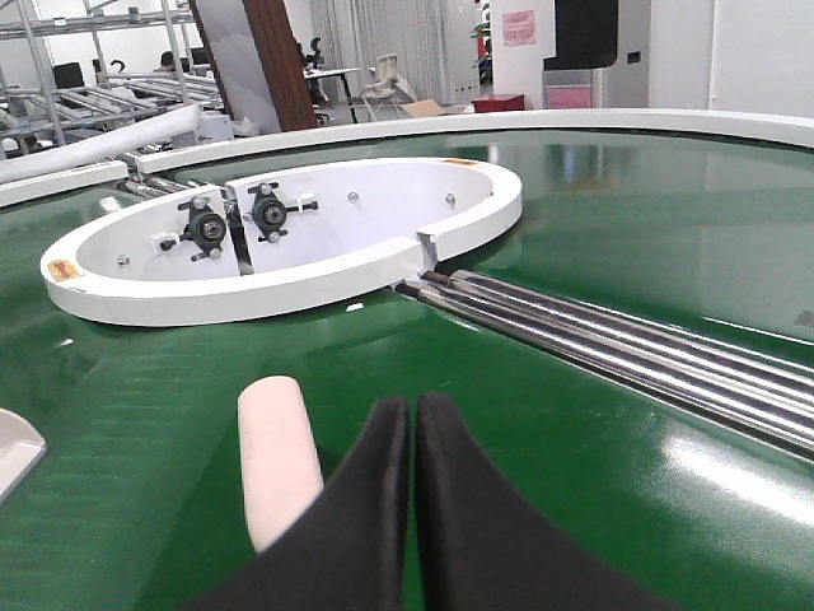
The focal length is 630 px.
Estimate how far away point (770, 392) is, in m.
0.422
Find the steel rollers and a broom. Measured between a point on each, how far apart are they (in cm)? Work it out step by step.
Steel rollers: pixel (611, 339), depth ≈ 51.5 cm
Broom: pixel (280, 460), depth ≈ 31.8 cm
Offset across the image ≈ 23.5 cm
Depth offset = 51.5 − 31.8 = 19.7 cm
Straight-line distance = √(offset across the image² + depth offset²) = √(23.5² + 19.7²) = 30.7 cm
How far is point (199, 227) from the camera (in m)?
1.034
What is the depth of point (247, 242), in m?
1.121
